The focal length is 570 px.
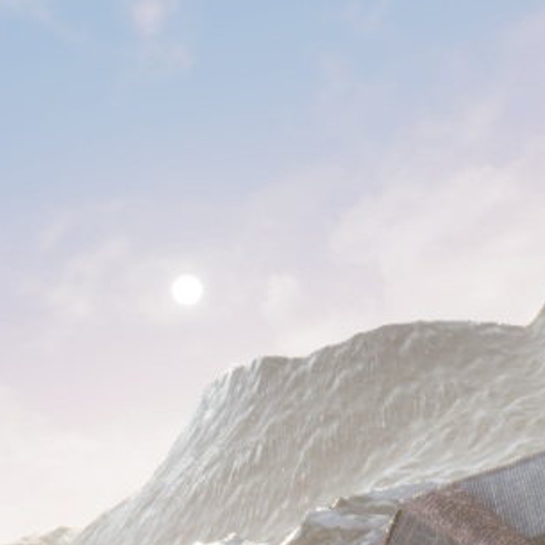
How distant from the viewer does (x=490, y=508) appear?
88.5 ft

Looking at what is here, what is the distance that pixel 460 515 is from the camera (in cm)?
2420

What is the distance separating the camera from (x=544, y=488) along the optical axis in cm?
2602

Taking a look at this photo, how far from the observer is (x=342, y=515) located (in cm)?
4284

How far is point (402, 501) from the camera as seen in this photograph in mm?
23098

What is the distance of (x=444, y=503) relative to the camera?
2503cm

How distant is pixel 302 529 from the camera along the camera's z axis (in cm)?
4379

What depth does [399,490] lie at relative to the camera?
146 feet

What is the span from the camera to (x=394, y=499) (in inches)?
1705
